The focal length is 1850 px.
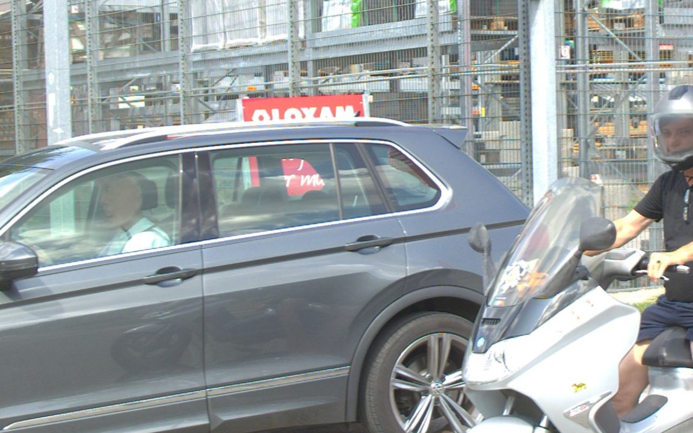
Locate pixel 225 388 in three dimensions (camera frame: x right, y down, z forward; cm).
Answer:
(-53, 75, 811)

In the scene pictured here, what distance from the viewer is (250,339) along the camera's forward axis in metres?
8.10

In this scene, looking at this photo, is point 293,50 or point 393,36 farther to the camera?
point 293,50

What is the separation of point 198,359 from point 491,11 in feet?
33.1

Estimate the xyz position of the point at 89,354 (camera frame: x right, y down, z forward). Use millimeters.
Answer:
(-1093, 585, 7895)

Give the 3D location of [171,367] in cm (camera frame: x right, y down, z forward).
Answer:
(-75, 65, 800)

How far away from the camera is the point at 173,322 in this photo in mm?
8008

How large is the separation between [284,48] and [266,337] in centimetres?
1186

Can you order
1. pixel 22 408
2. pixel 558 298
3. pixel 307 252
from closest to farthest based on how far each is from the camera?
1. pixel 558 298
2. pixel 22 408
3. pixel 307 252

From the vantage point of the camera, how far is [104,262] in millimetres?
7884

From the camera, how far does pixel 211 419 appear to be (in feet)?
26.4

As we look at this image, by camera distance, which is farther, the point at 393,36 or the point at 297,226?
the point at 393,36

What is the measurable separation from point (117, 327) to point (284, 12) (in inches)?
501

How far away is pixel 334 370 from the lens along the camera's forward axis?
826cm

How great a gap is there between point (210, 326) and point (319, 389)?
58 centimetres

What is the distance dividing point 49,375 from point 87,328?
9.9 inches

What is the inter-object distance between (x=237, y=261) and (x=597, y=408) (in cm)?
240

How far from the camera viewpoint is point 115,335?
310 inches

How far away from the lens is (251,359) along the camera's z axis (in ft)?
26.6

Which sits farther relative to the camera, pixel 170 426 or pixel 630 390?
pixel 170 426

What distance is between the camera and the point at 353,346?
8343 millimetres

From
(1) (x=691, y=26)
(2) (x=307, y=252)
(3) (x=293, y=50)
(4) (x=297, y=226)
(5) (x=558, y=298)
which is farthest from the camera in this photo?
(3) (x=293, y=50)

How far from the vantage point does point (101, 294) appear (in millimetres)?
7881
